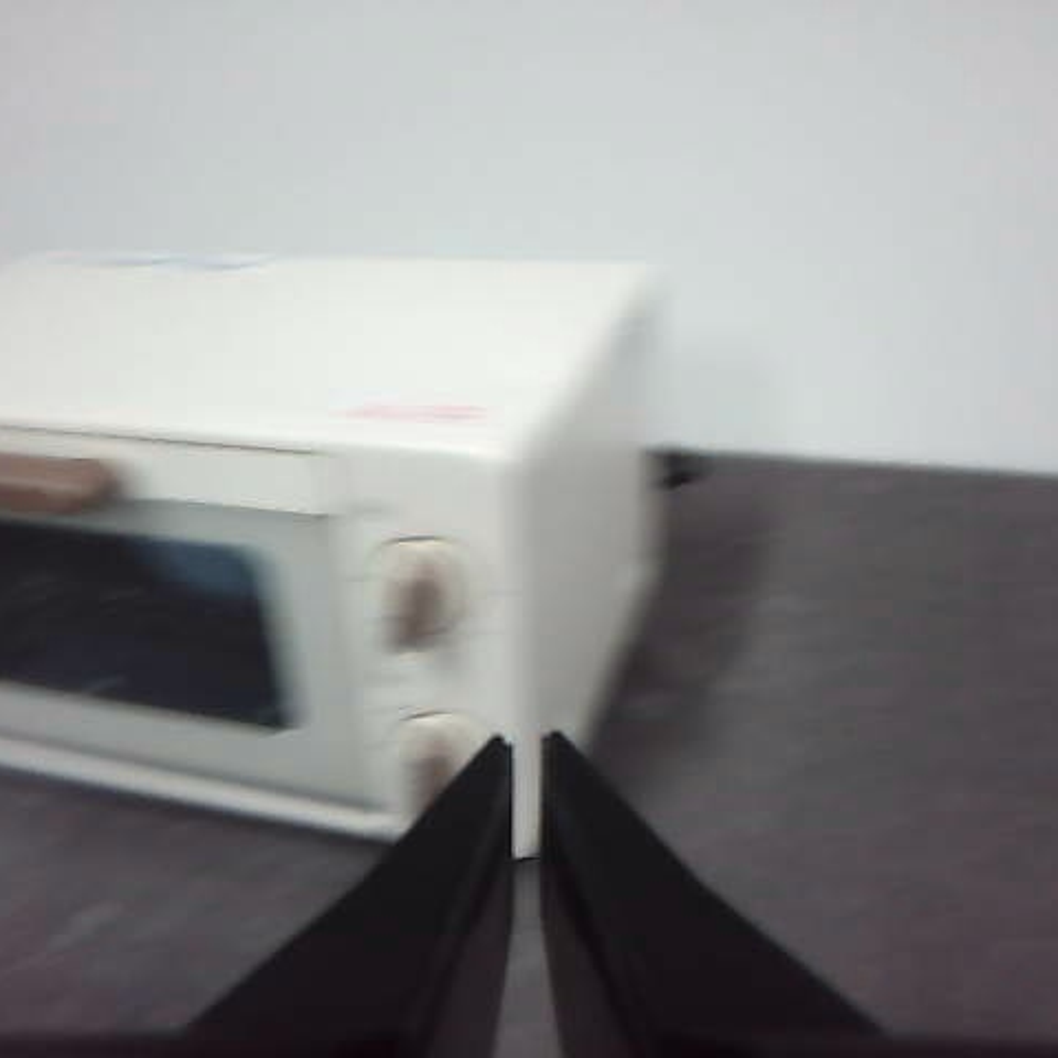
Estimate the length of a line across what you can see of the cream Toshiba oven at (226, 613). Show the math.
Physical size ~ 27.5 cm
Edge pixels: (223, 806), (232, 258)
Apparent size = sqrt((232 - 223)**2 + (806 - 258)**2) = 548 px
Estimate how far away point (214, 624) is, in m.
0.389
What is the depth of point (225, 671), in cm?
40.1
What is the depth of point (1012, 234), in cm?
63.3
